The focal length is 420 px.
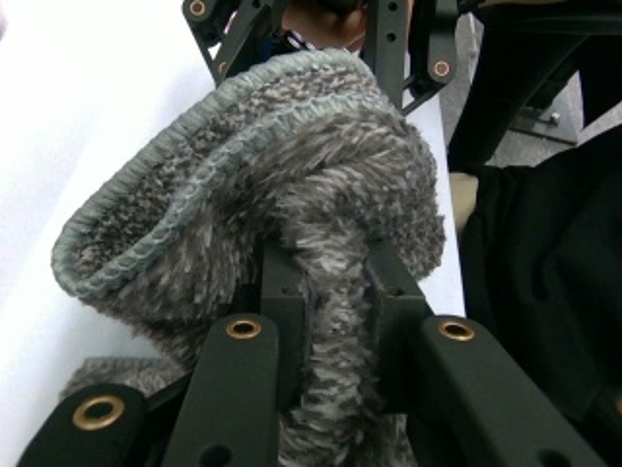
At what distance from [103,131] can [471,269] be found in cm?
28.8

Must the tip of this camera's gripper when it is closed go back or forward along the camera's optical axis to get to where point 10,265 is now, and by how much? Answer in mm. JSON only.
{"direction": "forward", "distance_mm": 90}

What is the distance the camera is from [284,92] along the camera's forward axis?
89 millimetres

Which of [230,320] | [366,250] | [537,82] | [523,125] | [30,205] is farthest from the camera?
[523,125]

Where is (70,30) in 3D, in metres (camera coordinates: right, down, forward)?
(-0.170, -0.144, 0.287)

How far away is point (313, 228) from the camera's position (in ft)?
0.30

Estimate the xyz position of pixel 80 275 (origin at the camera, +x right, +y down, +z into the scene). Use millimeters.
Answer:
(-50, 9, 89)

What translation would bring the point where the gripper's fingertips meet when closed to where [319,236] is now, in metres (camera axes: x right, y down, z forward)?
(-0.001, -0.007, -0.024)

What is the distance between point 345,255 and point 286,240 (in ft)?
0.04

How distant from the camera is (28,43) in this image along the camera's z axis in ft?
0.90

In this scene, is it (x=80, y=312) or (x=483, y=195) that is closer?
(x=80, y=312)

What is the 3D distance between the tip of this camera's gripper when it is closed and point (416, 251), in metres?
0.03

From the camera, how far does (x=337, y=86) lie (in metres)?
0.09

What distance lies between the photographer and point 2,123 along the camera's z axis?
0.792 feet

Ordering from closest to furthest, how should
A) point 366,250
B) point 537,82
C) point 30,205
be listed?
point 366,250 → point 30,205 → point 537,82

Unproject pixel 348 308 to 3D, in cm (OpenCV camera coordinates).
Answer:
(0.7, 1.5, 8.5)

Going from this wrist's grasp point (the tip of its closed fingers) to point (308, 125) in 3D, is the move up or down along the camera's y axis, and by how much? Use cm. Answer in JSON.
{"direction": "up", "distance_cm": 3.0}

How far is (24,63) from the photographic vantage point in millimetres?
266

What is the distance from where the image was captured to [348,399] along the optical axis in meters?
0.08

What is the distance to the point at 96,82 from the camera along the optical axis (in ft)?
0.89

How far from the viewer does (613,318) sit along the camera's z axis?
28.8 cm

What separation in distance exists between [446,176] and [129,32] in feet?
0.82

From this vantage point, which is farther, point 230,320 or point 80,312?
point 80,312

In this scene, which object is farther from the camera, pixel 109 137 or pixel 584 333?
pixel 584 333

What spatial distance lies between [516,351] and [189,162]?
0.966ft

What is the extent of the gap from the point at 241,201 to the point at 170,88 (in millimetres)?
228
